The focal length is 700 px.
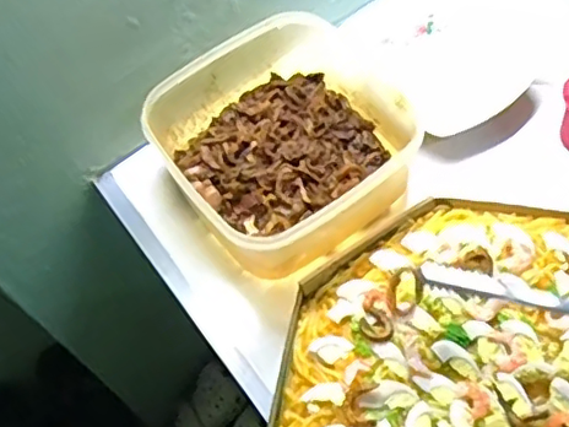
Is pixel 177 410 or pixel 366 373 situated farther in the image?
pixel 177 410

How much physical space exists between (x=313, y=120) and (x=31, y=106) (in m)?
0.270

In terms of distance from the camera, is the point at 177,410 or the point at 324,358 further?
the point at 177,410

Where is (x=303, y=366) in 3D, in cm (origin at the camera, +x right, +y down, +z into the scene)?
(1.6, 12.6, 57.9)

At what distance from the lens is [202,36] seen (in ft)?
2.244

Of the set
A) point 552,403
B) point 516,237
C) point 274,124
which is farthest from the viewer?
point 274,124

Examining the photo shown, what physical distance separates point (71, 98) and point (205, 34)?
142 mm

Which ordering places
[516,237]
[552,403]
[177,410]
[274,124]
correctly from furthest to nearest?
[177,410]
[274,124]
[516,237]
[552,403]

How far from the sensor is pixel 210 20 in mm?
678

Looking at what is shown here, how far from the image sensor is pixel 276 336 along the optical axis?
637mm

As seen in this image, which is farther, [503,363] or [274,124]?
[274,124]

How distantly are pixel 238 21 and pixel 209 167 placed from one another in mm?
151

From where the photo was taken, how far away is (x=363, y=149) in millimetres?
699

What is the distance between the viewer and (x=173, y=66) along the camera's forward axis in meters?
0.685

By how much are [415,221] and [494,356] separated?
0.137 metres

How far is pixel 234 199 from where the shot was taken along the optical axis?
0.684 metres

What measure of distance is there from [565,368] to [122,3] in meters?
0.475

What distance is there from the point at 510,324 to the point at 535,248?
3.05 inches

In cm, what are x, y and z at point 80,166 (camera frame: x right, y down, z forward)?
(-20.7, -4.8, 71.2)

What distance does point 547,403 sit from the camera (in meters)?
0.533

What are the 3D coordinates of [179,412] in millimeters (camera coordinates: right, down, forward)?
(-180, 343, 1215)

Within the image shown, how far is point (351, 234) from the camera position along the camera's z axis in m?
0.656

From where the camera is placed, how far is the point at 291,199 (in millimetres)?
675
